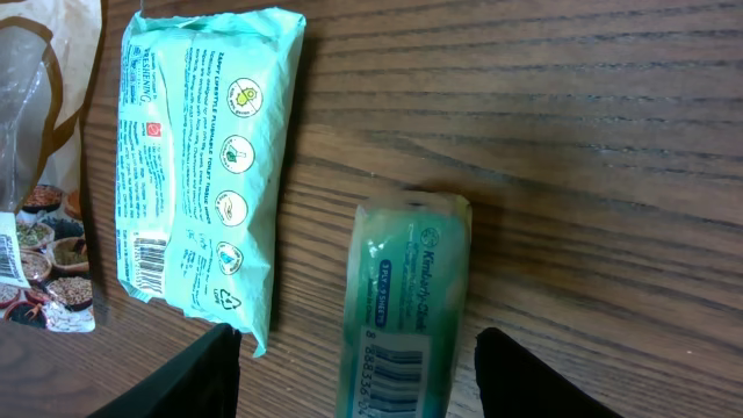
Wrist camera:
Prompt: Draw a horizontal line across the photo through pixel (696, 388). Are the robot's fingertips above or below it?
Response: Above.

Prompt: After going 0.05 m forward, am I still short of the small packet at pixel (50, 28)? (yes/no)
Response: Yes.

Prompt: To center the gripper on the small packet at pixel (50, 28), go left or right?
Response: left

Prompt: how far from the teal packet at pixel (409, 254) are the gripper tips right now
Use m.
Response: 0.030

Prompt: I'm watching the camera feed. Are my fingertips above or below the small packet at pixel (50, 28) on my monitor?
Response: Below.

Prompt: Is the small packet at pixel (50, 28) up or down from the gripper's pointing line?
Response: up

